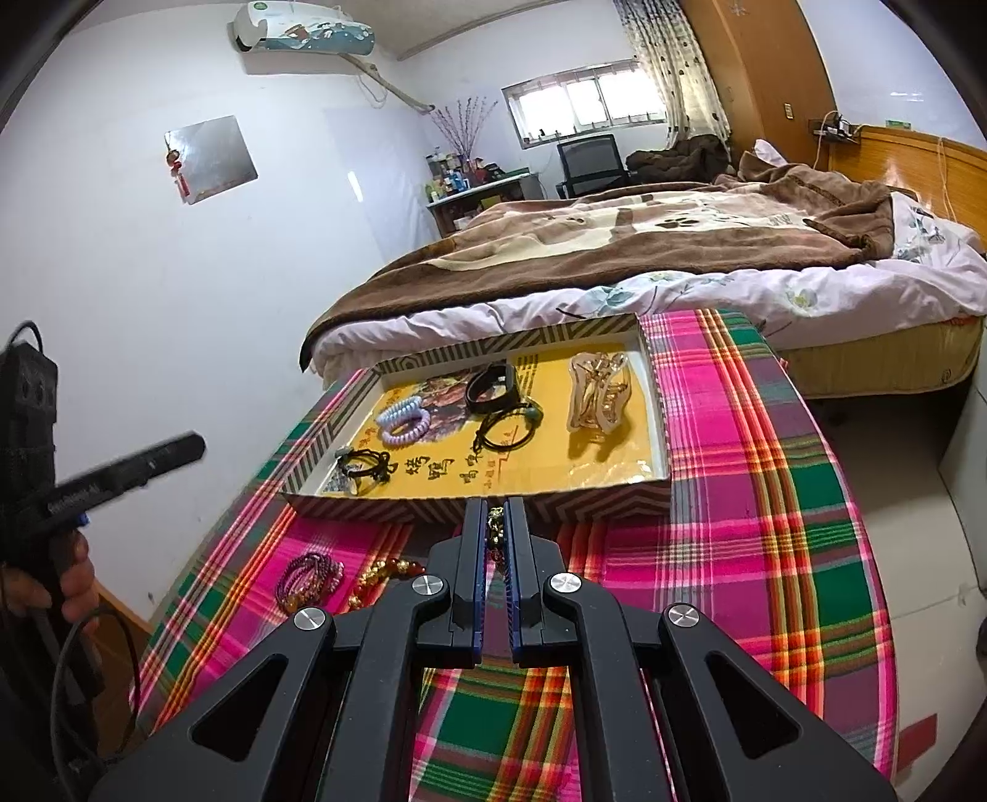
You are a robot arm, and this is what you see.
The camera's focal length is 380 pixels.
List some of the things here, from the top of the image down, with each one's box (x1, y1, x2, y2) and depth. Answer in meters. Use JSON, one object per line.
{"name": "black office chair", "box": [556, 134, 631, 198], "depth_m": 2.199}
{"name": "brown blanket", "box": [300, 154, 894, 370], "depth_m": 0.701}
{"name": "beige hair claw clip", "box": [567, 353, 632, 434], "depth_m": 0.268}
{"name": "black wristband", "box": [466, 362, 521, 415], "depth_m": 0.399}
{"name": "spiral hair tie", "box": [376, 395, 431, 447], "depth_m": 0.378}
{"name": "black cord bracelet", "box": [472, 399, 543, 453], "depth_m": 0.318}
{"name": "black cord bracelet", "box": [337, 449, 398, 482], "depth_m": 0.331}

